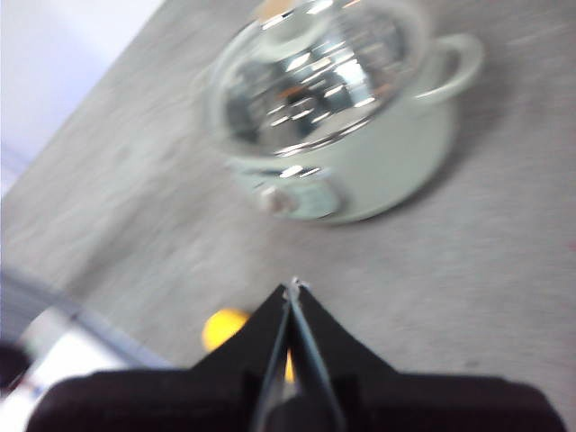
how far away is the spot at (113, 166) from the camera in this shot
70.6 centimetres
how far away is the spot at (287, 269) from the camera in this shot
44.2 centimetres
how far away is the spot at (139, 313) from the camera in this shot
50.2 centimetres
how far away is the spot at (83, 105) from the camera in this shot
89.8 centimetres
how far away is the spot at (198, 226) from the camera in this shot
53.9 centimetres
